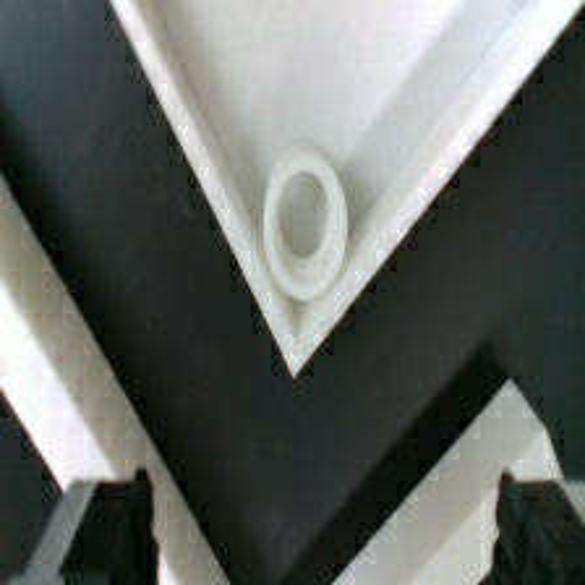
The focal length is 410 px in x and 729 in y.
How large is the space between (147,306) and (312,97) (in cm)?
9.2

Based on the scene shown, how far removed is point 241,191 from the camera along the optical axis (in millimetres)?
180

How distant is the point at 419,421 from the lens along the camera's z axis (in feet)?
0.67

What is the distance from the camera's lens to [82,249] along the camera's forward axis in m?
0.18

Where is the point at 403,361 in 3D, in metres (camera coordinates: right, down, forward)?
(0.051, 0.020, 0.199)

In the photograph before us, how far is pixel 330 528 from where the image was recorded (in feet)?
0.70

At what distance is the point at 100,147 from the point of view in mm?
178

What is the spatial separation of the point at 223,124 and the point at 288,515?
0.373ft

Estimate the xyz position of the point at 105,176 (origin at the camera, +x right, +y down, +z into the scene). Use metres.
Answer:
(-0.083, -0.027, 0.180)

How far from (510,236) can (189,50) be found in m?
0.15

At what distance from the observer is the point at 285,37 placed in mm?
171

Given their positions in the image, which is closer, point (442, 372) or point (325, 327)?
point (325, 327)

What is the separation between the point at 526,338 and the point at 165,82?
0.17 metres

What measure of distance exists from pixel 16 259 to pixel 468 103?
0.605ft

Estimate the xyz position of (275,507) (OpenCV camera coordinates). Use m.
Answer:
(-0.011, 0.063, 0.210)

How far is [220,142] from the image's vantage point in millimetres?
176

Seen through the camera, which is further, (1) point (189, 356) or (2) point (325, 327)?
(1) point (189, 356)

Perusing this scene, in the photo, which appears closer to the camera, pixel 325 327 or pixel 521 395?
pixel 325 327

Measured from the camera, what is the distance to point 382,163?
0.18 metres

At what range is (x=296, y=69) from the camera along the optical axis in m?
0.17

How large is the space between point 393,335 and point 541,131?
0.08m
